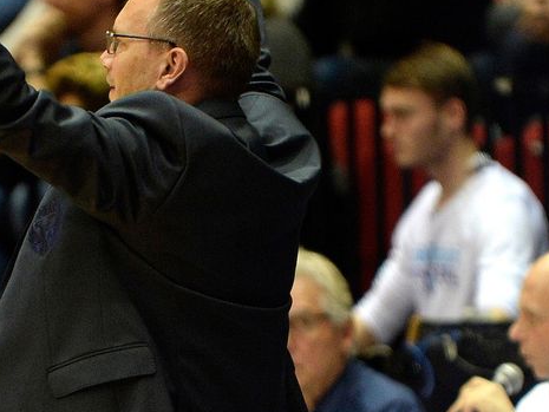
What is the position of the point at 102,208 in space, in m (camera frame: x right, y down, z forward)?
(-0.32, 0.00, 7.15)

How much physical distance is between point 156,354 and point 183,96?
62 cm

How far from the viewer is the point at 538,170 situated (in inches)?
570

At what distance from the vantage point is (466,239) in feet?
43.8

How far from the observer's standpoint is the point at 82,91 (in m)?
13.3

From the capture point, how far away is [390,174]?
49.0 ft

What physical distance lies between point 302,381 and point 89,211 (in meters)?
4.72

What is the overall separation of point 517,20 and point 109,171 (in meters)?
8.09

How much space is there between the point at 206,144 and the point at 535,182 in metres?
7.21

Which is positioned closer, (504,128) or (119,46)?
(119,46)

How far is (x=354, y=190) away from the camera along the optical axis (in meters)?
14.9

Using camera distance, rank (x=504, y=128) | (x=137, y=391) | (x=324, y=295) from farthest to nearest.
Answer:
(x=504, y=128) → (x=324, y=295) → (x=137, y=391)

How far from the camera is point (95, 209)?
7153 mm

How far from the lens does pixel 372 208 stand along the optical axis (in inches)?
588

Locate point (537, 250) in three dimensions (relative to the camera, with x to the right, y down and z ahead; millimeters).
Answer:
(888, 151, 13181)

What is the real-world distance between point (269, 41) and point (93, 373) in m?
7.16

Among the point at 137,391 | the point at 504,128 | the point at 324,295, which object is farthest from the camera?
the point at 504,128

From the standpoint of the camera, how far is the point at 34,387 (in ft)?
24.4

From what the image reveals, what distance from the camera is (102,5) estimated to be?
15067 millimetres

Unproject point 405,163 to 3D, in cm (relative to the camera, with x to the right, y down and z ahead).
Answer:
(46, -15, 1359)

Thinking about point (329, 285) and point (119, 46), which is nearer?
point (119, 46)

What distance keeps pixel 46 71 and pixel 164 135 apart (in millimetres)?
7709

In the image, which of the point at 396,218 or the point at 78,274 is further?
the point at 396,218
